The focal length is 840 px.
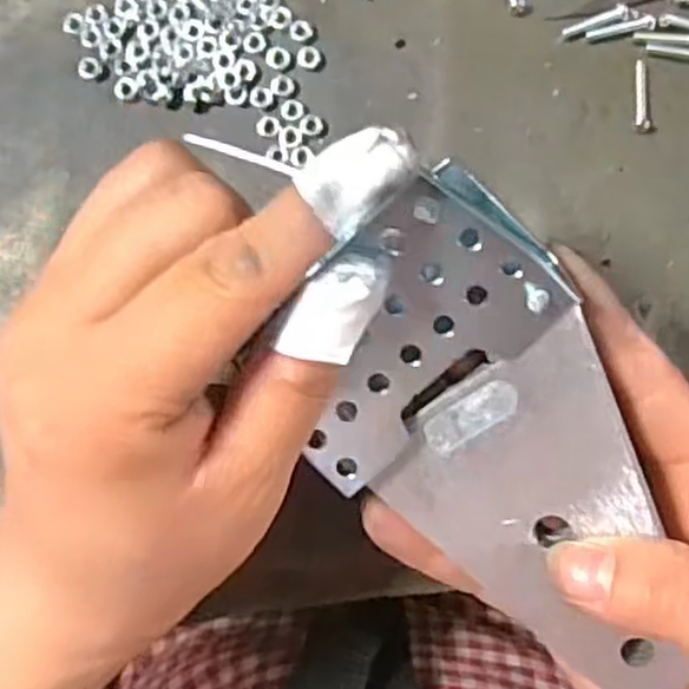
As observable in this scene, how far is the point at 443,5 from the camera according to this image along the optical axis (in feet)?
0.883

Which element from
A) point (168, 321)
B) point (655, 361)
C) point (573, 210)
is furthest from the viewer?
point (573, 210)

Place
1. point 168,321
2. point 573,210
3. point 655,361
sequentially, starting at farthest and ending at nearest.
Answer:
point 573,210
point 655,361
point 168,321

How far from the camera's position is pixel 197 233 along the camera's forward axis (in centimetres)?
16.9

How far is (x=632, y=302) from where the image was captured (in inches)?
10.18

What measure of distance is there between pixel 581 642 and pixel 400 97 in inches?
6.72

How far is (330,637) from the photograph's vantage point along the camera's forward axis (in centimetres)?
29.7

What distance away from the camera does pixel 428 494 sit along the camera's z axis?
20.5 centimetres

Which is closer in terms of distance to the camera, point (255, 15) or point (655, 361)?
point (655, 361)

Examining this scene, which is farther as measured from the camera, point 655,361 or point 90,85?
point 90,85

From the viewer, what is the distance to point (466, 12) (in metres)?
0.268

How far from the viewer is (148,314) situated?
0.165m

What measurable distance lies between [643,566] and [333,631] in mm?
146

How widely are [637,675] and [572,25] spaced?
0.639 feet

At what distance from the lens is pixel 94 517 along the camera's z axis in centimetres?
17.3

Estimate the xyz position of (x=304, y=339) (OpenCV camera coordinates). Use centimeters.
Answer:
(-0.7, -0.1, 17.0)

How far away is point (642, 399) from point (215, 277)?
0.338ft

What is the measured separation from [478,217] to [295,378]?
0.168 ft

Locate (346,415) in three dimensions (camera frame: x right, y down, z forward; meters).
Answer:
(0.001, 0.016, 0.196)

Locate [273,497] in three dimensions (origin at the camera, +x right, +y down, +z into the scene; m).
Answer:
(-0.015, 0.034, 0.193)

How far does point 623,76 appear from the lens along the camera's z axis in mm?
260

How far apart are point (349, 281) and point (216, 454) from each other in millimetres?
46
